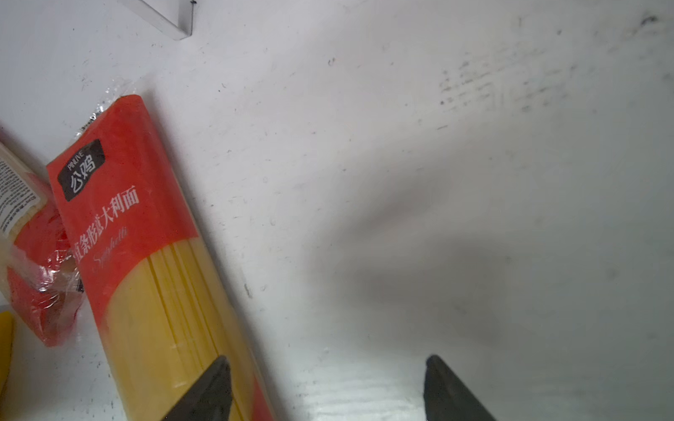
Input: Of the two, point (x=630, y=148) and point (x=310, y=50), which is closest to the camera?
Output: point (x=630, y=148)
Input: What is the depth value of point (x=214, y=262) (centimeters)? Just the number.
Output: 16.6
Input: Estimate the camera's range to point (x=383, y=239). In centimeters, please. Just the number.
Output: 13.0
